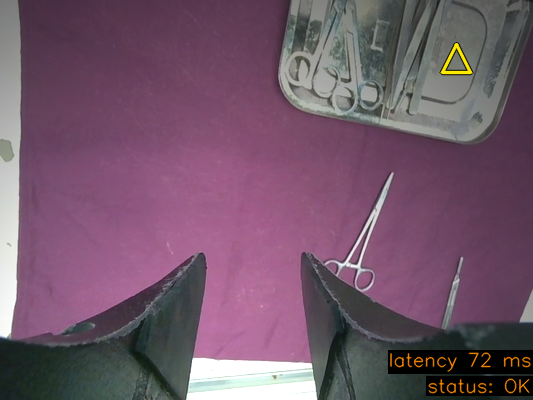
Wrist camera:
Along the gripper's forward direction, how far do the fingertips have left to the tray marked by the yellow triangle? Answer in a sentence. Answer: In the gripper's forward direction, the gap from the tips to the tray marked by the yellow triangle measures 24.2 centimeters.
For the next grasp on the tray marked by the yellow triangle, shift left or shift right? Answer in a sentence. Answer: With the gripper as reference, the tray marked by the yellow triangle sits to the right.
